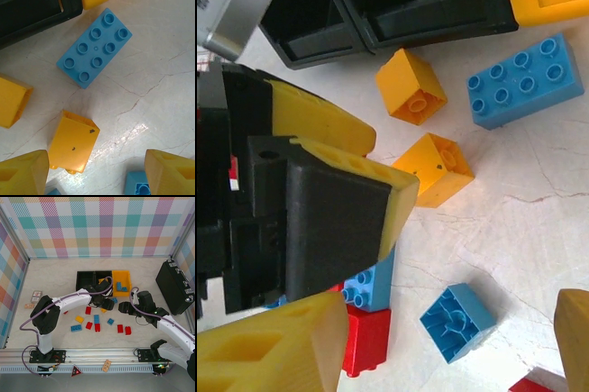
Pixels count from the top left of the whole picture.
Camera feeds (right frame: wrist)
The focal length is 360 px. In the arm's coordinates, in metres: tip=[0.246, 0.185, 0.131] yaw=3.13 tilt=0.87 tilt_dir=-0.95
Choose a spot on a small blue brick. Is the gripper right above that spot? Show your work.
Small blue brick: pixel (457, 322)
Going straight down, the gripper lands at: (578, 278)
Error right in the image ≈ -0.072 m
Error up in the image ≈ -0.028 m
Image right, in the arm's axes = (cos(yaw), sin(yaw)) = (cos(3.13), sin(3.13)) = (-1.000, 0.012)
Image up, in the arm's axes = (-sin(yaw), cos(yaw)) = (-0.012, -1.000)
Move = error right * image right + error up * image up = -0.072 * (-1.000, 0.012) + (-0.028) * (-0.012, -1.000) = (0.072, 0.027) m
Goal = tip + move = (0.246, 0.185) + (0.072, 0.027) = (0.318, 0.212) m
Distance to move = sqrt(0.072^2 + 0.027^2) = 0.077 m
Lined up (within 0.02 m)? 0.077 >= 0.02, so no
